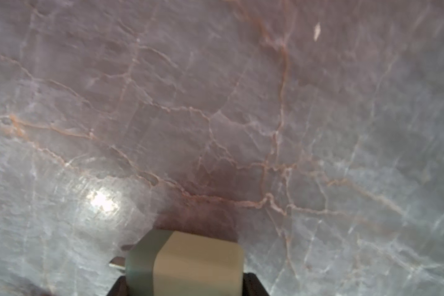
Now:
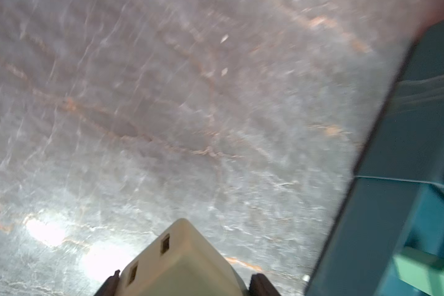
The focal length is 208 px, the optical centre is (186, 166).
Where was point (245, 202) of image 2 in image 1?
out of view
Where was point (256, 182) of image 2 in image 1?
[365, 262]
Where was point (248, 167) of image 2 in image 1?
[350, 232]
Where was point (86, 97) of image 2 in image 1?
[40, 109]
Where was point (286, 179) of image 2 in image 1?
[437, 258]
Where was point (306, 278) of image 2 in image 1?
out of view
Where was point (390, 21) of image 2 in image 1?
out of view
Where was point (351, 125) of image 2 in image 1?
out of view
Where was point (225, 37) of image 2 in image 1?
out of view
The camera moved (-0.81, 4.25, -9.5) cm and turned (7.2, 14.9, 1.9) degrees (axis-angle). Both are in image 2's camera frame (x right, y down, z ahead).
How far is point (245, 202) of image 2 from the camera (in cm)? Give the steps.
Same point in image 1: out of view, so can't triangulate
Depth ≈ 21.5 cm
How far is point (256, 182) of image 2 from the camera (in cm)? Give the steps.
Same point in image 1: (365, 262)
Lens distortion: small, but non-square pixels can throw off triangulation
Depth ≈ 21.7 cm
